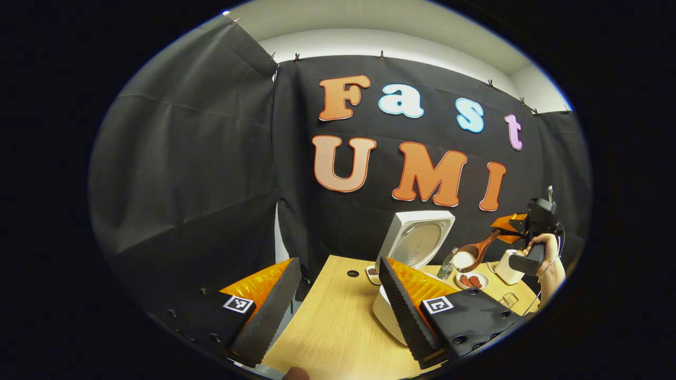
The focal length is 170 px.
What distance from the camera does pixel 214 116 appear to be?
0.42m

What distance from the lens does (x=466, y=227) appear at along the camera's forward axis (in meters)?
0.69

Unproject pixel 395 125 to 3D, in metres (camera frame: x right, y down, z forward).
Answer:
(0.272, -0.355, 0.700)

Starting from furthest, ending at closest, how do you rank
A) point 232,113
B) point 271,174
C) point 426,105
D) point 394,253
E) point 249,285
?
point 271,174 → point 426,105 → point 232,113 → point 394,253 → point 249,285

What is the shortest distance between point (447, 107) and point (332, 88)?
609 millimetres

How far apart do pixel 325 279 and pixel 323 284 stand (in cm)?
3.8

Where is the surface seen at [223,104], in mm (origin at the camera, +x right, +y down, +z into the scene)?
(-436, -382, 450)

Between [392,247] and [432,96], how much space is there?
2.718 ft

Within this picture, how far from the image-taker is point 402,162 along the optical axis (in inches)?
28.27

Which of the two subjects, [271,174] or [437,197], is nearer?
[437,197]

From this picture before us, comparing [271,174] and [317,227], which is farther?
[317,227]

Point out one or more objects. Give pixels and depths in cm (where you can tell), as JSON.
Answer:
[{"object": "wooden spoon", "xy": [478, 252]}, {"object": "white rice cooker", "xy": [417, 240], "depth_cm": 39.5}]

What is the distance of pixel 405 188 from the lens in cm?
73.6

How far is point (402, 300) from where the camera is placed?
0.08 m

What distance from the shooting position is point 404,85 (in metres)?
0.65

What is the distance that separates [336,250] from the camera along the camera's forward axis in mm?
943

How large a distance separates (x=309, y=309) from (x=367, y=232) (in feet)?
1.72

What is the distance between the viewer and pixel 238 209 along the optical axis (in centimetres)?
60.0
